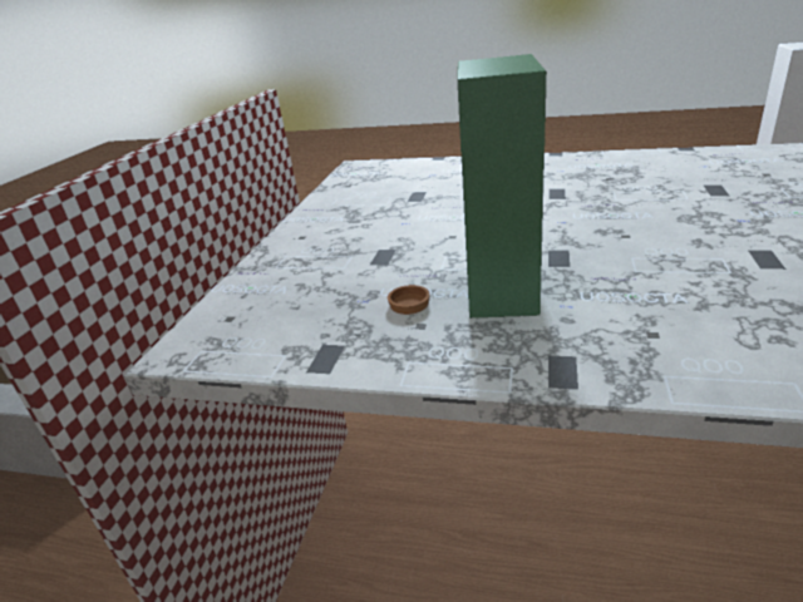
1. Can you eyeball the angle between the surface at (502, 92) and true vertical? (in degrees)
0°
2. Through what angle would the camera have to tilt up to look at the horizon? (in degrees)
30°
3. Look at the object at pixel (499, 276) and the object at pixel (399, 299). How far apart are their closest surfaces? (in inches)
2 in
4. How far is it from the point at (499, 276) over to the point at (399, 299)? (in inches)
5 in
